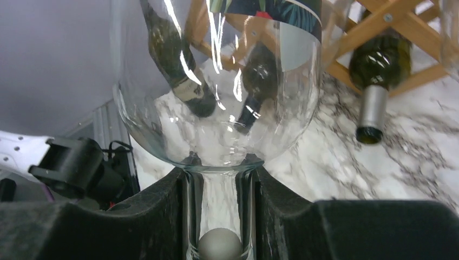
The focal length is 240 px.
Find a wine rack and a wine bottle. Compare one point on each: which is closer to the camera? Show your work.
Wine rack: at (392, 14), depth ~ 24.8 cm
Wine bottle: at (169, 50), depth ~ 9.1 cm
Depths: 9.1 < 24.8
Closer: wine bottle
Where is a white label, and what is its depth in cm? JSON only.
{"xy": [188, 90], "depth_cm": 9.2}
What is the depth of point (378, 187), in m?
0.307
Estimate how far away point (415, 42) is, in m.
0.271
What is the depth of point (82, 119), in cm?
64.2
